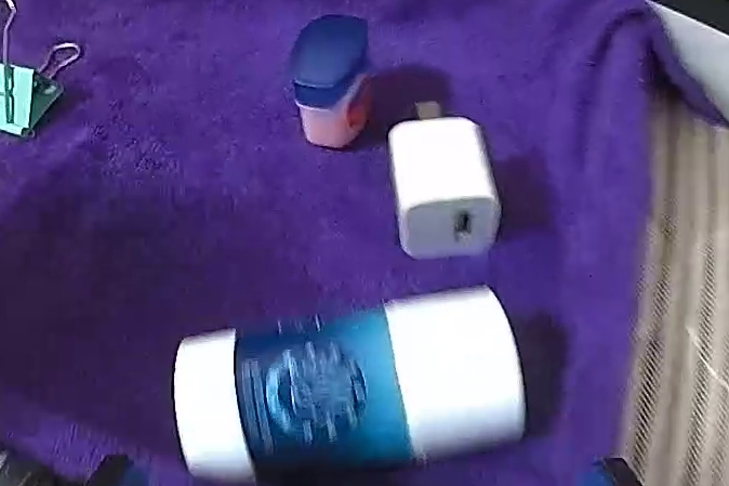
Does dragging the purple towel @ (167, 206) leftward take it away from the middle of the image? Yes
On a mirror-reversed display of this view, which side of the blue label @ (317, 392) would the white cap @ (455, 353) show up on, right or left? Left
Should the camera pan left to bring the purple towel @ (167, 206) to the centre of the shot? Yes
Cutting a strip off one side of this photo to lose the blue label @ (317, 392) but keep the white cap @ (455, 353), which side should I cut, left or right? Left
